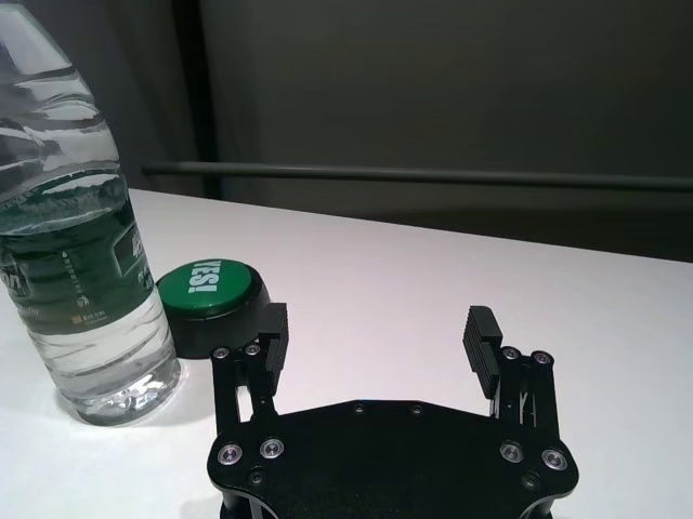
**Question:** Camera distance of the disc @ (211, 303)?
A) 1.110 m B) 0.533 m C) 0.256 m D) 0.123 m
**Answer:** C) 0.256 m

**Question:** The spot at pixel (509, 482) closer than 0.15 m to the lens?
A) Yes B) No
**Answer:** A) Yes

